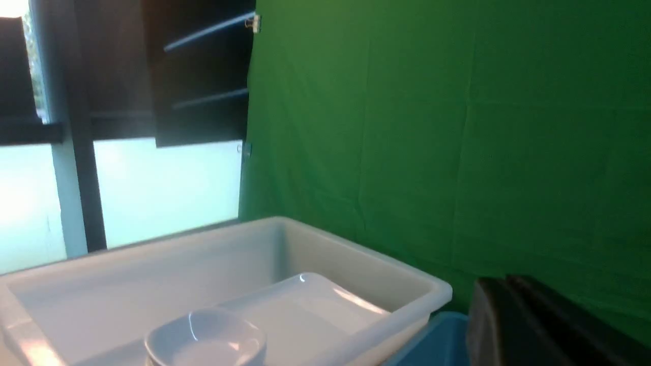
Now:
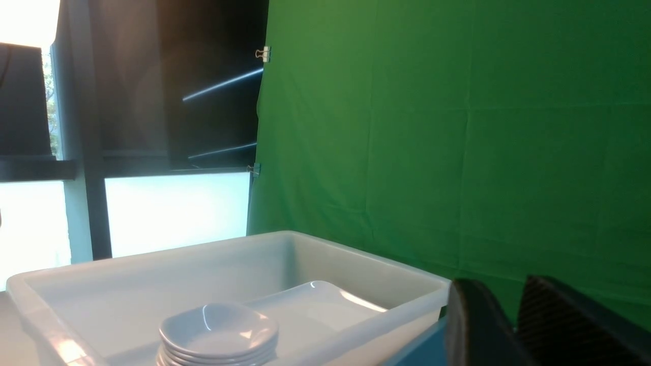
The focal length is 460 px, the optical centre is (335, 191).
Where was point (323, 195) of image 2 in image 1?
[315, 182]
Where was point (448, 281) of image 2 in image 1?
[442, 282]
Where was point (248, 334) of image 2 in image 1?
[236, 346]
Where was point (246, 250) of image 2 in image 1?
[237, 241]
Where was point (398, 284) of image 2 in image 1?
[389, 281]
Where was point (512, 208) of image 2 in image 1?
[508, 211]
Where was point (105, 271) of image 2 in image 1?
[89, 270]
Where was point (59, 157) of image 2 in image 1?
[45, 119]
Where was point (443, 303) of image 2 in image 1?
[435, 308]
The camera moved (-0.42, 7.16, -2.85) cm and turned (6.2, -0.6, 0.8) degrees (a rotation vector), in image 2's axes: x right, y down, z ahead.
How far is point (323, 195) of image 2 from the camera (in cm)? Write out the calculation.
In image 1: (315, 182)
Lens distortion: small
With the camera's turn undone = (315, 182) rotated by (-6.2, 0.6, -0.8) degrees = (320, 232)
Disparity in y = 232 − 195 = 37 px
Pixels from centre = 232 − 191 = 41 px
Depth = (focal length × move down − pixels from centre × move ahead) / disparity = (460 × 7.16 − 41 × (-2.85)) / 37 = (3293.6 − (-116.85)) / 37 = 3410.45 / 37 = 92.2 cm
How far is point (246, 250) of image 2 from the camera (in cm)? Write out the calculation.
In image 1: (237, 241)
Lens distortion: small
With the camera's turn undone = (237, 241) rotated by (-6.2, 0.6, -0.8) degrees = (241, 293)
Disparity in y = 293 − 250 = 43 px
Pixels from centre = 293 − 191 = 102 px
Depth = (focal length × move down − pixels from centre × move ahead) / disparity = (460 × 7.16 − 102 × (-2.85)) / 43 = (3293.6 − (-290.7)) / 43 = 3584.3 / 43 = 83.4 cm
